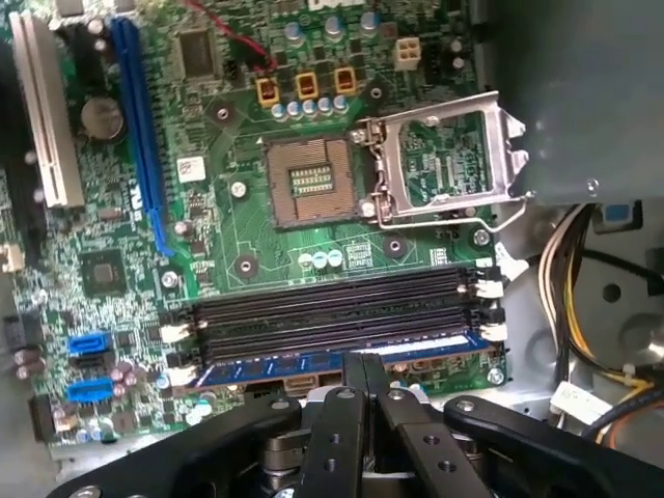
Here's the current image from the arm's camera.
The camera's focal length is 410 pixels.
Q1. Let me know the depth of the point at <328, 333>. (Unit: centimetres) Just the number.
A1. 20.3

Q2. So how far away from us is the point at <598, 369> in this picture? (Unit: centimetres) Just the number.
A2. 20.0

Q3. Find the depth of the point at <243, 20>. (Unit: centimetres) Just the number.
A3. 19.4

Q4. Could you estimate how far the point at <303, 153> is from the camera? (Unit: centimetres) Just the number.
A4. 19.8

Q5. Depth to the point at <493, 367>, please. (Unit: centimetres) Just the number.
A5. 21.1

